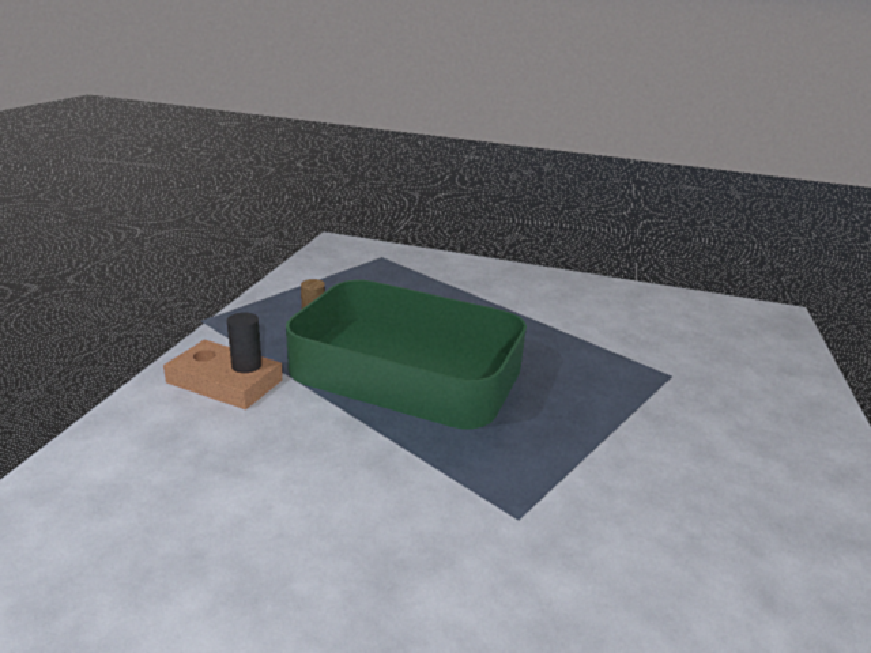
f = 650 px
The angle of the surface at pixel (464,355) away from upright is 90°.
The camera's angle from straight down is 62°.
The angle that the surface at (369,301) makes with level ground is 90°.
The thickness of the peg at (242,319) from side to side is 4 cm.
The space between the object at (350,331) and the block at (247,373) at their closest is 1 cm.
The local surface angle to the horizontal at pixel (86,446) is 0°.
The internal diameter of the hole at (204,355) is 3 cm.
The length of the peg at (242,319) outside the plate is 7 cm.
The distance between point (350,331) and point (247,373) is 20 cm.
